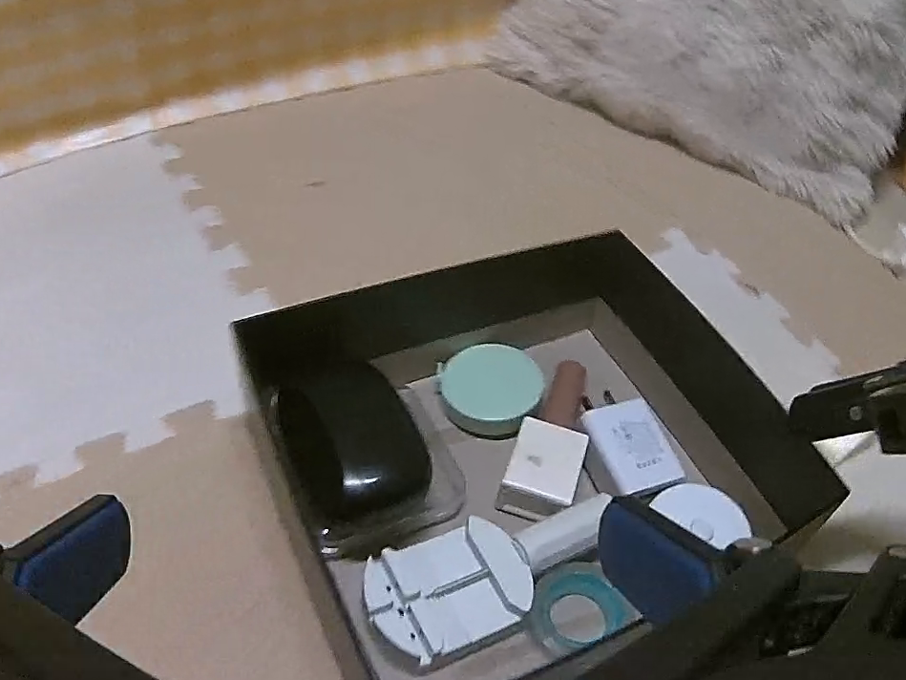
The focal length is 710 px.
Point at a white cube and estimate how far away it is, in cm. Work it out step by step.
Position in the image: (543, 461)
Opposite edges: (509, 458), (579, 479)
Apparent span = √((579 − 509)² + (479 − 458)²) = 73 px
Real span ≈ 3.1 cm
Distance from the camera = focal length × real span ÷ apparent span = 710 × 3.1 ÷ 73 = 30.2 cm
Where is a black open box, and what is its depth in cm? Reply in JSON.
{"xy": [701, 328], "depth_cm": 29.4}
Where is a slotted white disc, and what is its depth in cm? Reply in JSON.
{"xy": [448, 590], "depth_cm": 25.5}
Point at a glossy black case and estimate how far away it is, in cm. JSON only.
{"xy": [357, 442], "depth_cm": 27.0}
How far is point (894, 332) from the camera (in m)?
0.39
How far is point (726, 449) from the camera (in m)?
0.29
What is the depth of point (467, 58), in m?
0.63
